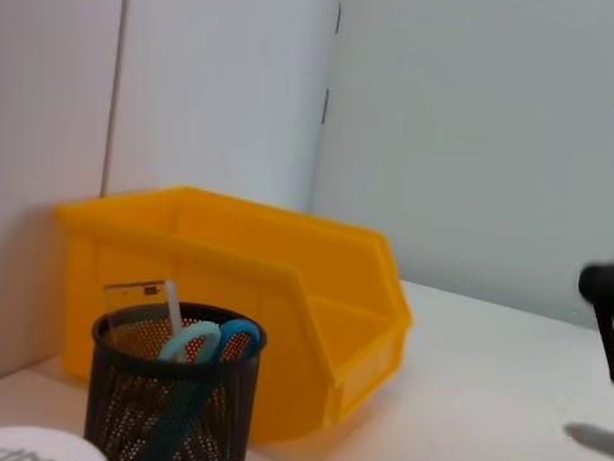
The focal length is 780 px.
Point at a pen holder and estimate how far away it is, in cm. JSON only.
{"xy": [172, 395], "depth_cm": 35.7}
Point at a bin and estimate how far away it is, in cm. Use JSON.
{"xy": [255, 286], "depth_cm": 47.4}
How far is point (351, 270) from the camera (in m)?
0.587
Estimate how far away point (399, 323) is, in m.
0.573
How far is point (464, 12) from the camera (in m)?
0.897
